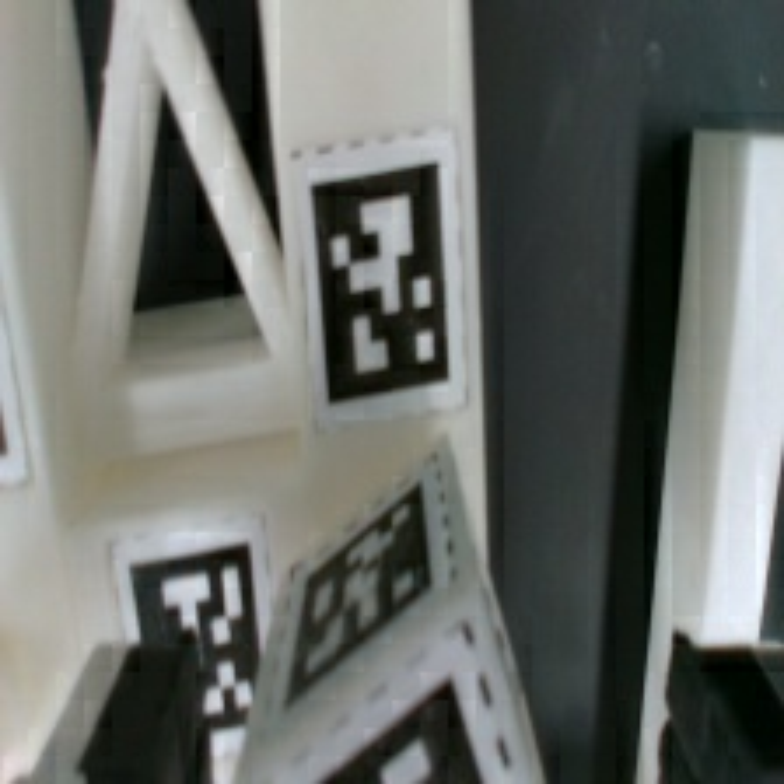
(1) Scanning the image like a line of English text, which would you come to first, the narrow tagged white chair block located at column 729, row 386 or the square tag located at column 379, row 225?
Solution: the square tag
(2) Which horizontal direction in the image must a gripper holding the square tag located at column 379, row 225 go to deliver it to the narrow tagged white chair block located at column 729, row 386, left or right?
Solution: right
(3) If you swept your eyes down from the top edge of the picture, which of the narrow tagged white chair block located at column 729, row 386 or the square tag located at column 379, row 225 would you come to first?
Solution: the square tag
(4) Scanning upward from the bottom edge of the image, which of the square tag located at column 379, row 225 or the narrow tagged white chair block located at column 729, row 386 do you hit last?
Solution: the square tag
